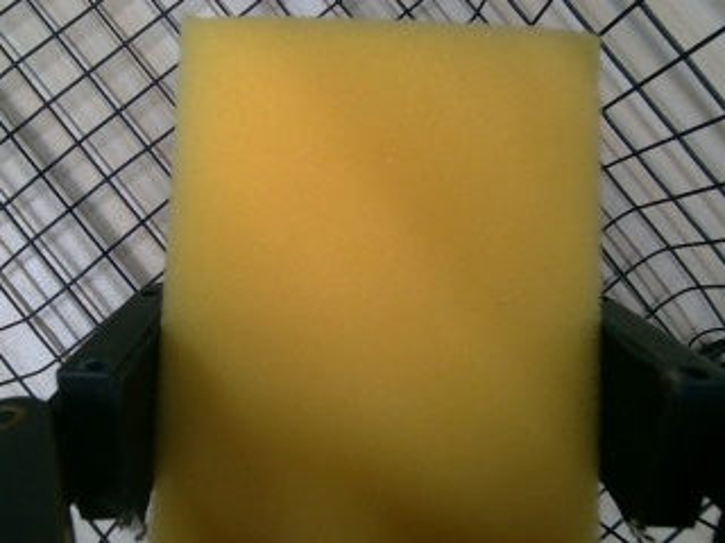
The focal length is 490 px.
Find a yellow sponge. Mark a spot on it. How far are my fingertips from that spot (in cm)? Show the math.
Where the fingertips would meet: pixel (355, 300), depth: about 11.2 cm
Yellow sponge: pixel (379, 356), depth: about 7.2 cm
Ahead = object depth - fingertip depth = 7.2 - 11.2 = -4.0 cm
Right of the fingertips: about 0.0 cm
Down from the fingertips: about 0.6 cm
Distance = sqrt(ahead^2 + right^2 + down^2) = sqrt((-4.0)^2 + 0.0^2 + 0.6^2) = 4.0 cm
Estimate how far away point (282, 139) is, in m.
0.071
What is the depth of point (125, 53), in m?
0.132
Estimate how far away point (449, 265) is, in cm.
7.2
